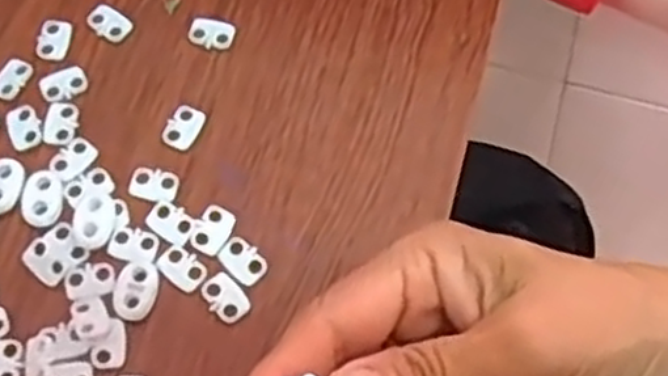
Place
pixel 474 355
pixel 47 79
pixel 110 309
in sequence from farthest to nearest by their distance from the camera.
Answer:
pixel 47 79
pixel 110 309
pixel 474 355

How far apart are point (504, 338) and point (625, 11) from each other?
87.5cm

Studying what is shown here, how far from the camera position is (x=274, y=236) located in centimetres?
36.2

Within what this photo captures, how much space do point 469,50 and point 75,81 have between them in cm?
16.7

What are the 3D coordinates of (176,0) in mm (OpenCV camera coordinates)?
(-68, -81, 404)

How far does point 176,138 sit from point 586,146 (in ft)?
2.300

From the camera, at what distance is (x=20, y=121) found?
375 mm

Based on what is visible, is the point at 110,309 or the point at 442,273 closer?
the point at 442,273

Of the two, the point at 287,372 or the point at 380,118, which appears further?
the point at 380,118

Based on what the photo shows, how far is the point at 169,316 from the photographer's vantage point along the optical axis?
1.135 feet

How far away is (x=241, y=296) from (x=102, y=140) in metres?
0.087

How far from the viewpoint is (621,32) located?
1.033 m

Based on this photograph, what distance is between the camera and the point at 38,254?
352mm

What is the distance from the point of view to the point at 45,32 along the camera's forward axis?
39.2 centimetres

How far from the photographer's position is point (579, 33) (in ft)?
3.338

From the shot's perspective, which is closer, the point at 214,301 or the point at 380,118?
the point at 214,301

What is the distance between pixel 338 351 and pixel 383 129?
0.140 meters

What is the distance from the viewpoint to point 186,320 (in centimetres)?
34.6

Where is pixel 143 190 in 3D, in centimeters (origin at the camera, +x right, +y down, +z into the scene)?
(-7.4, 0.1, 36.5)

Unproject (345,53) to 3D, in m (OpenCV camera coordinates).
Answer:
(0.005, -0.057, 0.399)

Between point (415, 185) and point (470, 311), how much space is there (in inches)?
4.26

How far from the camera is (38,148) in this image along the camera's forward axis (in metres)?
0.371

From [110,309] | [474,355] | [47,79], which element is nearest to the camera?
[474,355]
